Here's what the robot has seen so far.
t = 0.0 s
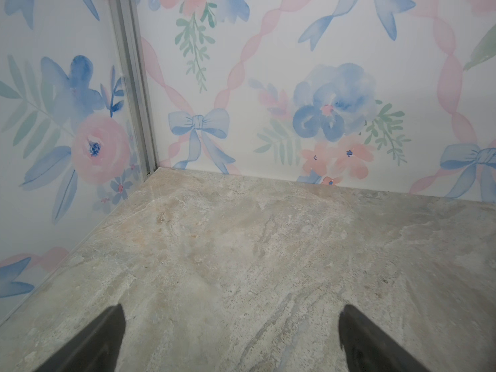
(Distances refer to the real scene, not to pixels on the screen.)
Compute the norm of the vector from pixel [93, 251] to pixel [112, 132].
230 millimeters

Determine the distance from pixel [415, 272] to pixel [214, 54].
464 millimeters

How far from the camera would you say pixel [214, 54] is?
434 millimeters

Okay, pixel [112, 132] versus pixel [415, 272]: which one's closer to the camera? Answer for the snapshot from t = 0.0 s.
pixel [415, 272]

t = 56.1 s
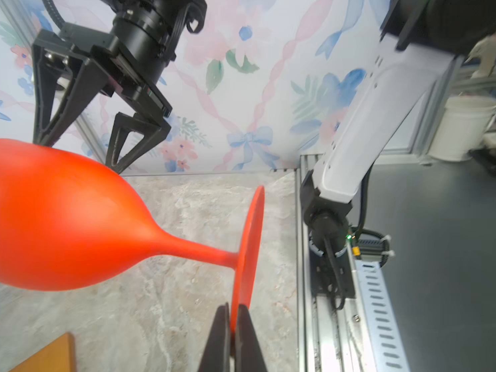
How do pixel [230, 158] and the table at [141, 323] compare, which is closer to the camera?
the table at [141, 323]

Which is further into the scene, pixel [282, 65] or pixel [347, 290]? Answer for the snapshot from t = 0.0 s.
pixel [282, 65]

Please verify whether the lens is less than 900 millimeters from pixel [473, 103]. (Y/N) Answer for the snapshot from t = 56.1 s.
Y

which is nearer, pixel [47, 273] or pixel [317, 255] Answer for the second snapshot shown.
pixel [47, 273]

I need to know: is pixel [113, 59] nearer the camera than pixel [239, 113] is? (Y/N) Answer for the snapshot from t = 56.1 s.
Y

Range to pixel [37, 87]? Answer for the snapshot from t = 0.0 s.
274 millimeters

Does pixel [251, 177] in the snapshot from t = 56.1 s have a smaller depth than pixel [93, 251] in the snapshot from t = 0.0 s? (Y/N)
N

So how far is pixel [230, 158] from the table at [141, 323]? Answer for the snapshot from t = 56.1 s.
500 millimeters

